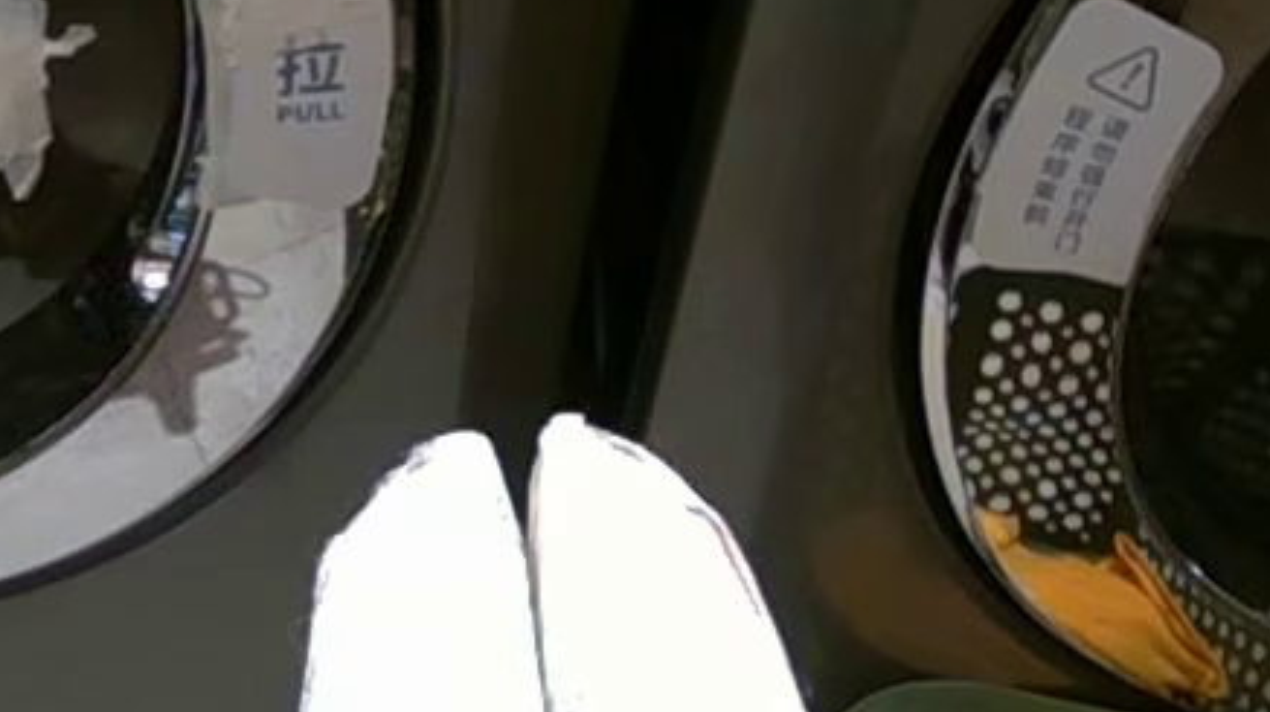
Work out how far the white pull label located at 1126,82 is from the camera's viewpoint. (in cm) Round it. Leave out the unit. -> 57
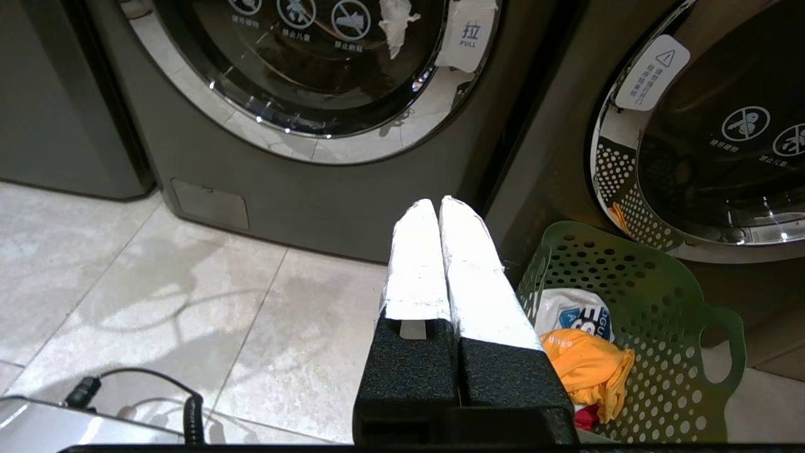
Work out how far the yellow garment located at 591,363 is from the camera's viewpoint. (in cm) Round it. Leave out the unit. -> 74
